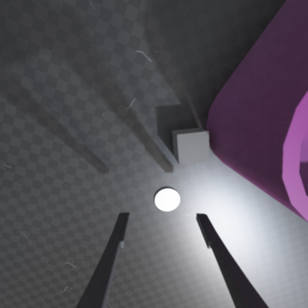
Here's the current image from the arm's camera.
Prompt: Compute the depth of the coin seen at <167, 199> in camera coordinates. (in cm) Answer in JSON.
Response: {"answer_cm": 16.1}

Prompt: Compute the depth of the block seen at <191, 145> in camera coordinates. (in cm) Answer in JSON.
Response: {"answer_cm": 12.4}

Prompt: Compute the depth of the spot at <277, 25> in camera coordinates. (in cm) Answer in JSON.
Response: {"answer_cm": 11.1}

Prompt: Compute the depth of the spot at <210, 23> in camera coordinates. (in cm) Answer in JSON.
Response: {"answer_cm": 12.4}

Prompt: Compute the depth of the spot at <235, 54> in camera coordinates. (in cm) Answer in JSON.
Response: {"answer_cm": 13.1}

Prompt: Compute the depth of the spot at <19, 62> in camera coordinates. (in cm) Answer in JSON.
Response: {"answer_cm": 12.6}

